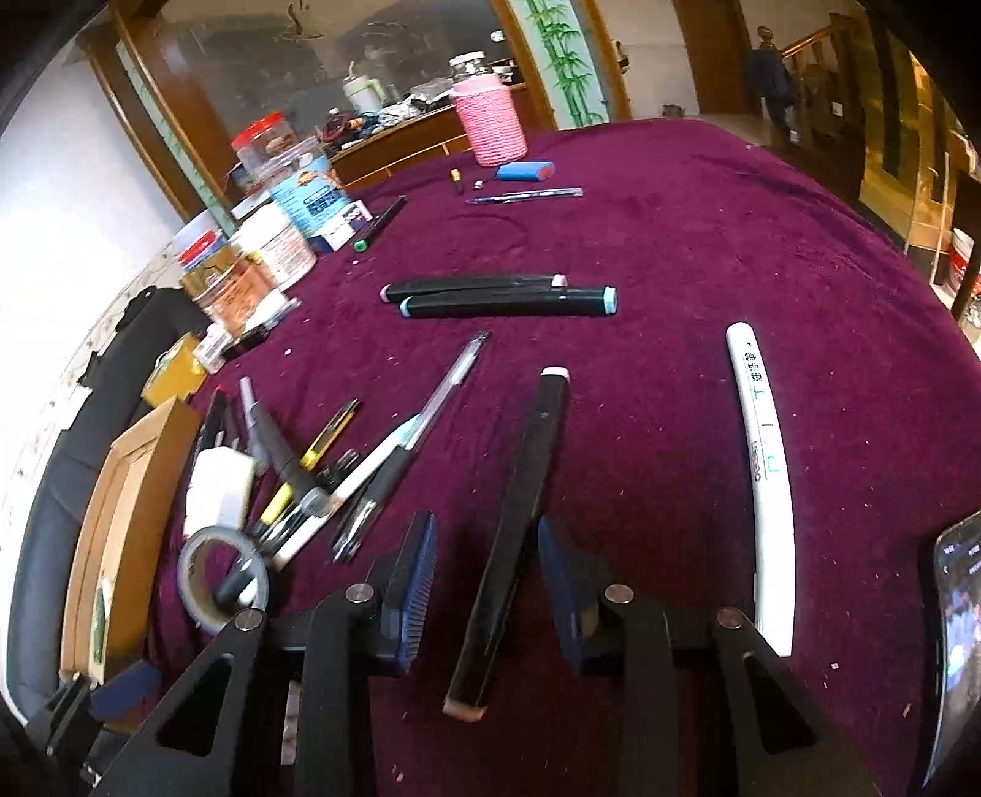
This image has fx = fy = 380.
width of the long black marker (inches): 0.5
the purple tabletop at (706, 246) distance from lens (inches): 8.1
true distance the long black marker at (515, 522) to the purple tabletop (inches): 8.8
